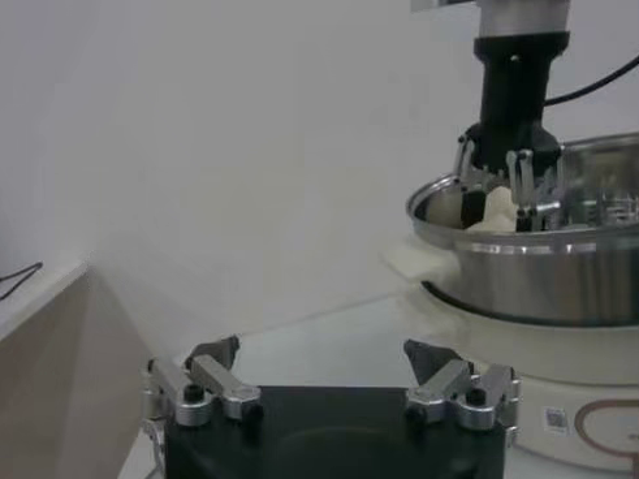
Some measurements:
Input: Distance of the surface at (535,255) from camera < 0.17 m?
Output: No
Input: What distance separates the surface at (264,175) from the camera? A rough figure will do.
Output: 0.67 m
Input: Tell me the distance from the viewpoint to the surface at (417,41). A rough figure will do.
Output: 0.62 m
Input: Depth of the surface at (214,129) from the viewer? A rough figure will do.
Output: 0.65 m
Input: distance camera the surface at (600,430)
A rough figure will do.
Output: 0.34 m
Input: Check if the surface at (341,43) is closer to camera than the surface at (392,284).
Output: Yes
